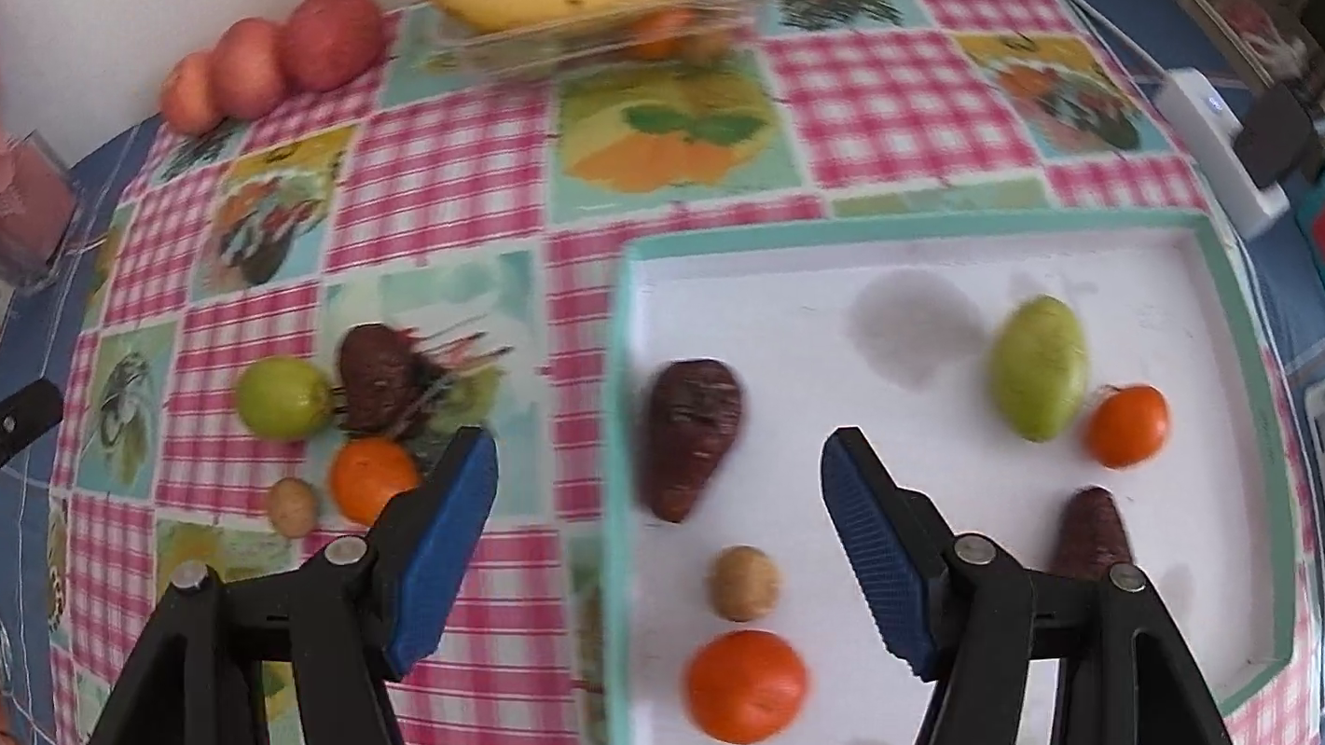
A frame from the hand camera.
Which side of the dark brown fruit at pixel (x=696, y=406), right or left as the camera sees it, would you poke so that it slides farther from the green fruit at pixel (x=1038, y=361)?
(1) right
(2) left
(1) right

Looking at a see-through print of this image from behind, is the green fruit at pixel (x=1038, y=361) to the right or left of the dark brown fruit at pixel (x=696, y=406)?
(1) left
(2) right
(1) left

